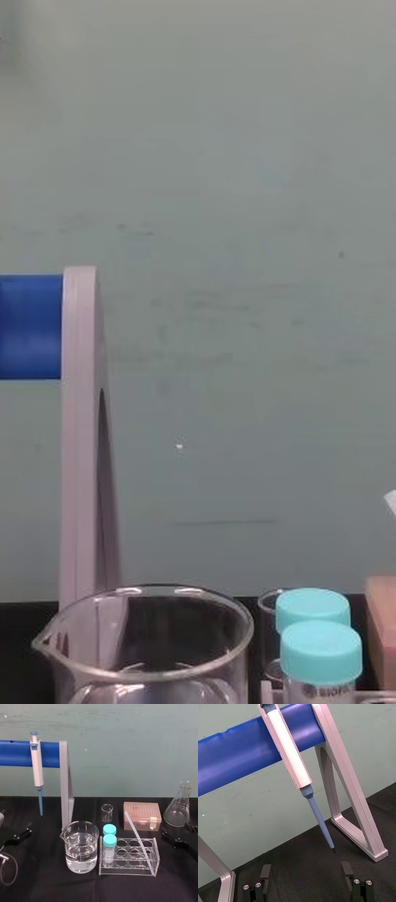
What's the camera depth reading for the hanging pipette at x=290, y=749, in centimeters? 22.2 centimetres
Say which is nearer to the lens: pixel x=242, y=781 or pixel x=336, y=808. pixel x=336, y=808
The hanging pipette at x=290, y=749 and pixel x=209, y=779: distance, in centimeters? 12.1 centimetres
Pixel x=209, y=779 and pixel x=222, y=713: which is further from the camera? pixel x=222, y=713
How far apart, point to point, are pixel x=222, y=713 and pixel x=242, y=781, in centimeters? 22.0 centimetres
